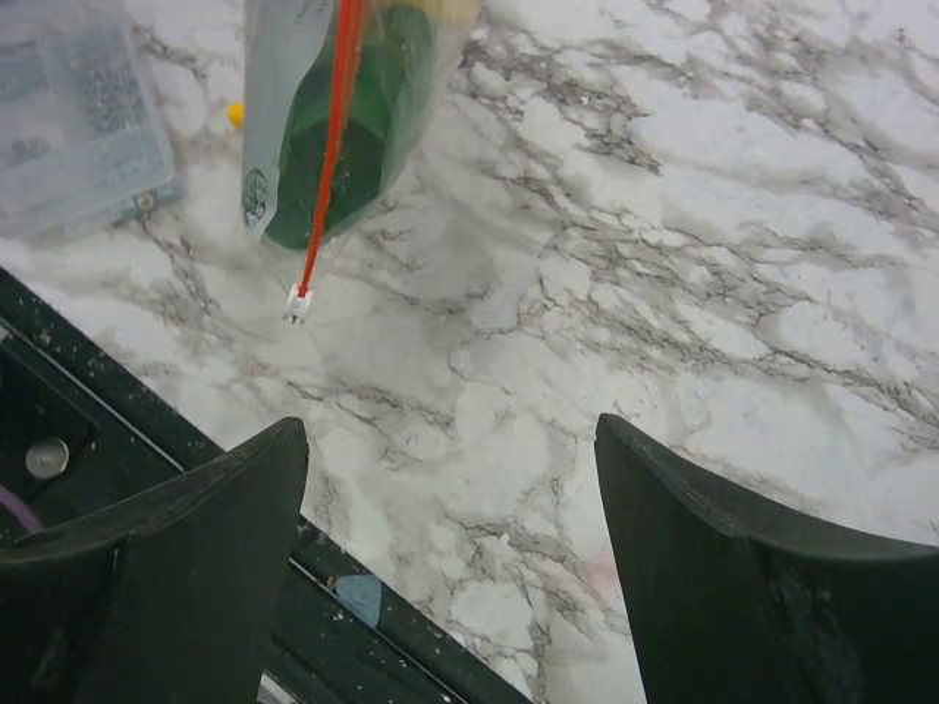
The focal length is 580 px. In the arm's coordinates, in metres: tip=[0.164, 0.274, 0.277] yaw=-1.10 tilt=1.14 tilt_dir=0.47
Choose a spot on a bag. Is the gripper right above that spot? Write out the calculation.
Bag: pixel (344, 74)
Going straight down, the gripper lands at: (469, 485)
Gap right in the image ≈ -0.041 m
Gap up in the image ≈ 0.138 m
Image right, in the arm's axes = (cos(yaw), sin(yaw)) = (cos(-1.10), sin(-1.10)) = (0.454, -0.891)
Image up, in the arm's axes = (-sin(yaw), cos(yaw)) = (0.891, 0.454)
Move = gap right * image right + gap up * image up = -0.041 * (0.454, -0.891) + 0.138 * (0.891, 0.454) = (0.104, 0.099) m
New position = tip + move = (0.164, 0.274) + (0.104, 0.099) = (0.268, 0.373) m
Distance to move = sqrt(0.104^2 + 0.099^2) = 0.144 m
Lined up (within 0.02 m)? 0.144 >= 0.02, so no
